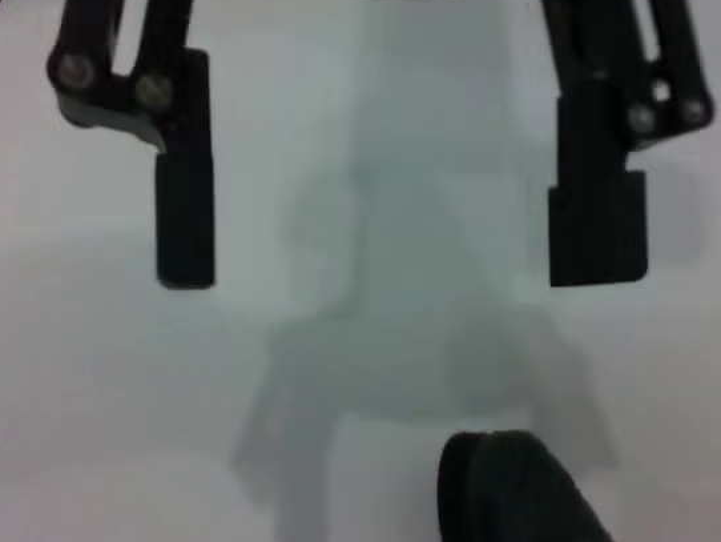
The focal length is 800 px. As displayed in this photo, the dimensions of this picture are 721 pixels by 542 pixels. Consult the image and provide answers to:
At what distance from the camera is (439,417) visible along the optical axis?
236mm

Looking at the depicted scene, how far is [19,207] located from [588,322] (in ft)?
0.61

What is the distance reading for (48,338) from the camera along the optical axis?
0.763 feet

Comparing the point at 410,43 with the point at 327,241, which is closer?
the point at 327,241

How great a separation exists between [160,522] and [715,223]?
0.22 meters

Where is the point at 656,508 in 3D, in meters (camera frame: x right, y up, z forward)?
(0.084, -0.067, 0.229)

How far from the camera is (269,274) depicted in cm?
25.8

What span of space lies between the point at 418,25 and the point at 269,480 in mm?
215

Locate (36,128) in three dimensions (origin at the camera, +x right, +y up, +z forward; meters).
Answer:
(-0.111, 0.049, 0.281)

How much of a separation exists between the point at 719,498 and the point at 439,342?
3.62 inches

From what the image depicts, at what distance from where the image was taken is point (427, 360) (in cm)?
24.7

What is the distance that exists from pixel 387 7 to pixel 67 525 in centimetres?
24.9

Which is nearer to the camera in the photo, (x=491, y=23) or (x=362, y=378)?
(x=362, y=378)

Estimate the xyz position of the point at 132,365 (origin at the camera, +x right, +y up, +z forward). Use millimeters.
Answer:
(-65, -27, 231)

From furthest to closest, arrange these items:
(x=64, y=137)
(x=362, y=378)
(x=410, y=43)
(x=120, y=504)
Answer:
1. (x=410, y=43)
2. (x=64, y=137)
3. (x=362, y=378)
4. (x=120, y=504)

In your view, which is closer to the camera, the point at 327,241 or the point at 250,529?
the point at 250,529

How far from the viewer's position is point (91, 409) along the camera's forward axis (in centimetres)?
22.1

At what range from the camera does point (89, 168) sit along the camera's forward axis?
27.3 cm

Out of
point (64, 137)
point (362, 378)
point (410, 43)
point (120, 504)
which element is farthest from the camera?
point (410, 43)

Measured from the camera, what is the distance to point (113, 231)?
10.18 inches

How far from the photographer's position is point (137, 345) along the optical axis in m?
0.23

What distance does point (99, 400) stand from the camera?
22.3 cm

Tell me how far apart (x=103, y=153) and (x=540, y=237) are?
0.15 metres
